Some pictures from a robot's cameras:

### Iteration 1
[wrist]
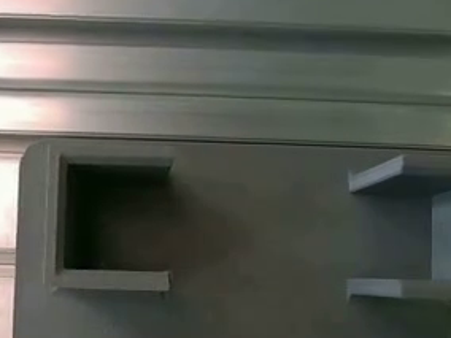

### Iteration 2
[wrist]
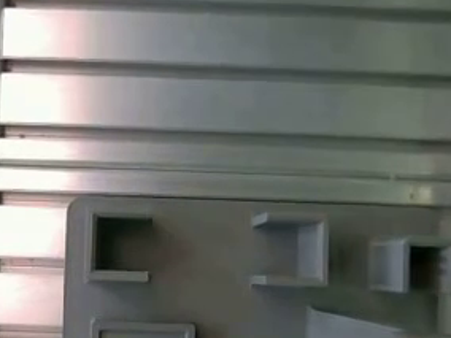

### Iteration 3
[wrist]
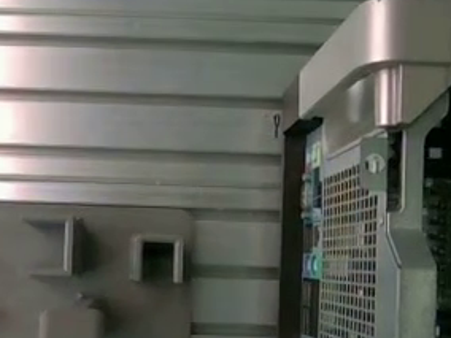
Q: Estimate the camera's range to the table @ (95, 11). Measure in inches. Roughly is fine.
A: 18 inches
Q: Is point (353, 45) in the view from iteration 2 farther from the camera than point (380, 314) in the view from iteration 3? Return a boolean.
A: true
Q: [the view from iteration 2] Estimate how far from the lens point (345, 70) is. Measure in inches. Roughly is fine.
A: 16 inches
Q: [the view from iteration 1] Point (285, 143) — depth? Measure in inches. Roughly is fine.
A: 9 inches
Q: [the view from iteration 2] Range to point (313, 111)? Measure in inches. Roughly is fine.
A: 16 inches
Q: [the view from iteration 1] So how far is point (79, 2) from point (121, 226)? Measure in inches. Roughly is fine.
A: 3 inches
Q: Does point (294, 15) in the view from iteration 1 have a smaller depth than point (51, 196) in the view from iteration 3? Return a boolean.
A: true
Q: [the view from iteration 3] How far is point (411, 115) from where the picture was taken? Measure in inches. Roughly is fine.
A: 12 inches
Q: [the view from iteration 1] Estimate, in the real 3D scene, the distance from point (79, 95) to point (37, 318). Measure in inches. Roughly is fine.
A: 3 inches
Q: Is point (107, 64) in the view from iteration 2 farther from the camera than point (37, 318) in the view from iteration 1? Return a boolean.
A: true
